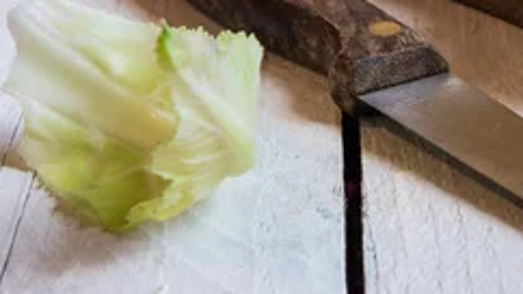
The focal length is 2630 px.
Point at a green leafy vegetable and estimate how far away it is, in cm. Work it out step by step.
Location: (130, 111)
Opposite edges: (11, 74), (253, 148)
Apparent size = √((253 - 11)² + (148 - 74)²) = 253 px
Actual size ≈ 6.4 cm
Distance from the camera = focal length · actual size / apparent size = 2630 · 6.4 / 253 = 66.5 cm
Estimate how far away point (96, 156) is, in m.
0.670
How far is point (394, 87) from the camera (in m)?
0.697
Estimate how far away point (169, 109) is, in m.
0.665
